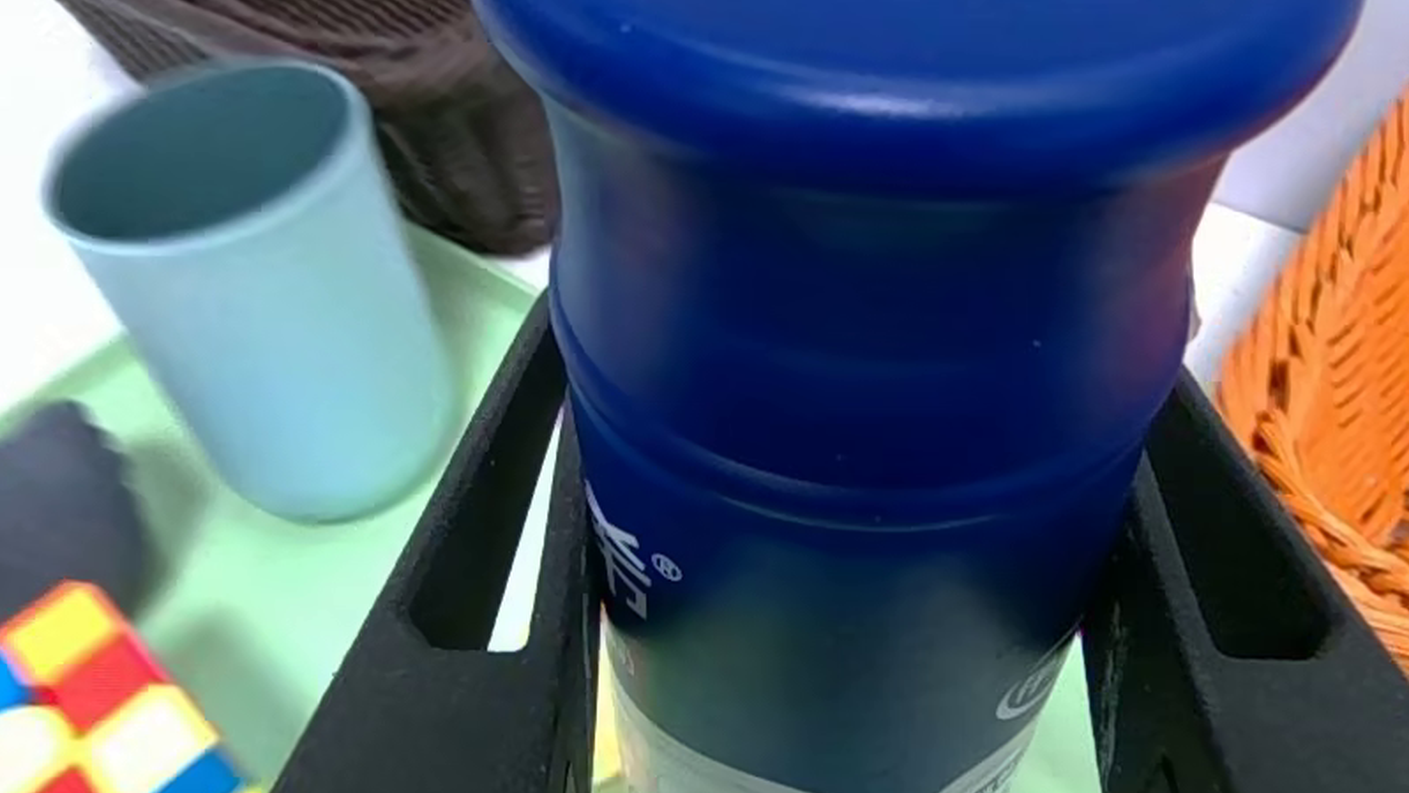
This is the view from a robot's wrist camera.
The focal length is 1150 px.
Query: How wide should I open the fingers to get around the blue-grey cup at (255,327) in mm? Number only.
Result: 67
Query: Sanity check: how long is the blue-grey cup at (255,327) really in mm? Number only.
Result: 119
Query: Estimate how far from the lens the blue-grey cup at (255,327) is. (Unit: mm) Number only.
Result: 254
